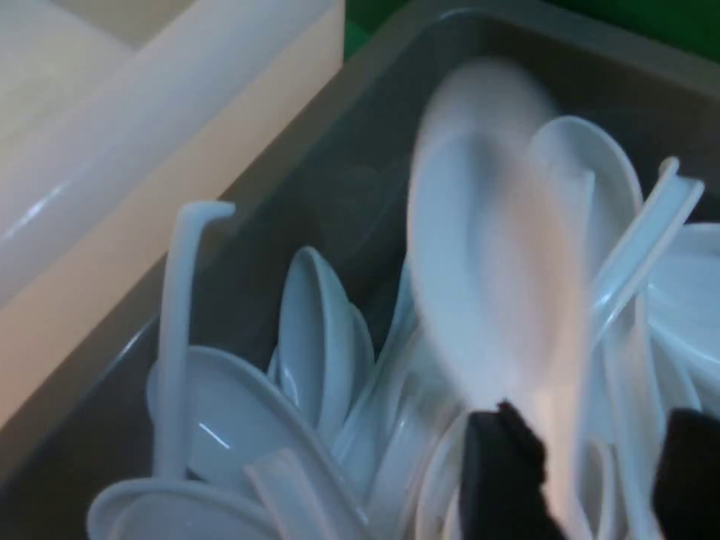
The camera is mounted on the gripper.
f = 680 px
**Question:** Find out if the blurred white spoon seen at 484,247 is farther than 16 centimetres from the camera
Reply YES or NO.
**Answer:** YES

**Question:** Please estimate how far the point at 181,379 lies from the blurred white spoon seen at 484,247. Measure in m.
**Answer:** 0.109 metres

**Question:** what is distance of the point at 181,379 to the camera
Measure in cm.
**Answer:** 20.1 centimetres

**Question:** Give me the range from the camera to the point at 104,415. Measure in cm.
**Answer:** 20.2 centimetres

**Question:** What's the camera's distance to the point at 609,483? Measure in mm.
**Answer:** 188 millimetres

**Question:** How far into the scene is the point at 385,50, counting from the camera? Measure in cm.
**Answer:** 25.1 centimetres

